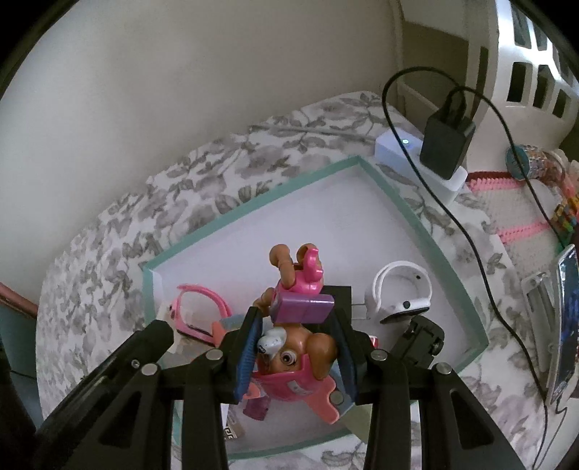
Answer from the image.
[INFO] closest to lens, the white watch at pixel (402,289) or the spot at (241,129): white watch at pixel (402,289)
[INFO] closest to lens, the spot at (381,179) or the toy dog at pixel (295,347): toy dog at pixel (295,347)
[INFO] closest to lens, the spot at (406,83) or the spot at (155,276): spot at (155,276)
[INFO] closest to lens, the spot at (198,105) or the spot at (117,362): spot at (117,362)
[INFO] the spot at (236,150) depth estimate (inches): 13.2
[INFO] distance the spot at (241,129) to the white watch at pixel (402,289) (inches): 14.8
